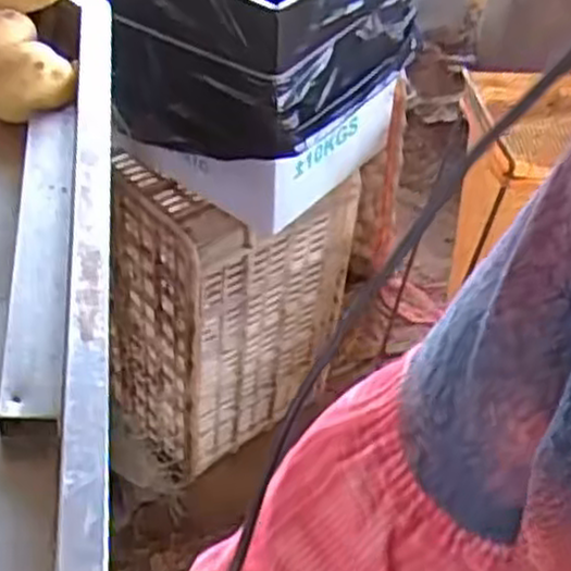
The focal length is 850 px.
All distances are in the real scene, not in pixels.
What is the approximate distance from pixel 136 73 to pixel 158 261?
23.0 centimetres

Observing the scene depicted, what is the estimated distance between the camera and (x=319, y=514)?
1.070 feet

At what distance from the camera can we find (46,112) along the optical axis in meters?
0.666

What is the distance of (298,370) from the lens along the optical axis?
1.243 metres

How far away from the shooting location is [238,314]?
1069mm

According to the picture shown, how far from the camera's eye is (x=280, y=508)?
332mm

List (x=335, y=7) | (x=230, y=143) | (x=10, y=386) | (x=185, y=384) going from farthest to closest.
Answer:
1. (x=185, y=384)
2. (x=230, y=143)
3. (x=335, y=7)
4. (x=10, y=386)

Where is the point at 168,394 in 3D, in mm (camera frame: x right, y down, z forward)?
(-162, 149, 1158)

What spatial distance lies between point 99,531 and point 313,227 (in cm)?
66.1

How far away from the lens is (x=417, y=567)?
0.305 m

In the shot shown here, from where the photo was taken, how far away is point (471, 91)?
40.78 inches

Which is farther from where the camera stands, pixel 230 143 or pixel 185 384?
pixel 185 384

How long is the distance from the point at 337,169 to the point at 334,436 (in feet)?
2.220

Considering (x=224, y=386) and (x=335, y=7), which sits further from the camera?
(x=224, y=386)

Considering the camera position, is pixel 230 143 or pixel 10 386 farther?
pixel 230 143

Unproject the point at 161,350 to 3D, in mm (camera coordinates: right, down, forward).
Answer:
(-163, 86, 1108)

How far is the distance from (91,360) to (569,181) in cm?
33.2

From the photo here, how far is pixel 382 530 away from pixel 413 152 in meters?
1.553

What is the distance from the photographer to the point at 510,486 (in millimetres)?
263

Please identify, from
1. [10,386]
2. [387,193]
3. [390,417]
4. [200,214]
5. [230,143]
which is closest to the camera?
[390,417]

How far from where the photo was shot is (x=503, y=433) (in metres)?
0.259

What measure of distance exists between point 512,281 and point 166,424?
39.56 inches

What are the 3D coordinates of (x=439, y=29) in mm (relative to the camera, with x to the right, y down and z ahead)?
(342, -567, 1888)
